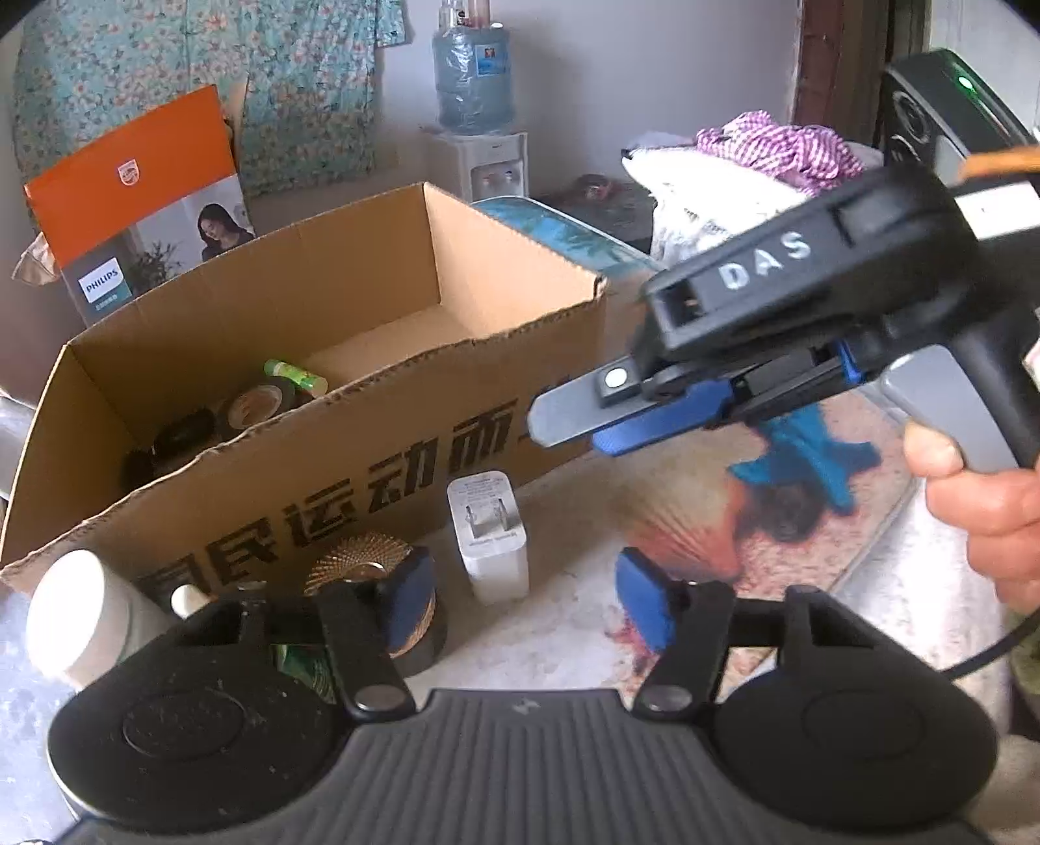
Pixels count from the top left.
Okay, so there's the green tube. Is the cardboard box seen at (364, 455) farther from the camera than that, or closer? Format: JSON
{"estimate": "closer"}
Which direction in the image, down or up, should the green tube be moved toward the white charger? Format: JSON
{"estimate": "down"}
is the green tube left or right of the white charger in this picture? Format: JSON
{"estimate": "left"}
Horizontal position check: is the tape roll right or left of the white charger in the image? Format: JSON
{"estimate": "left"}
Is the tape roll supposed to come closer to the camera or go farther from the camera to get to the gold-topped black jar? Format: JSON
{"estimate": "closer"}
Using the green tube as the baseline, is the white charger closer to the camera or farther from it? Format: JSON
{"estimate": "closer"}
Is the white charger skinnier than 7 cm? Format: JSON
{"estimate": true}
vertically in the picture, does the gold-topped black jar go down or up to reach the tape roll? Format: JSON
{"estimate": "up"}
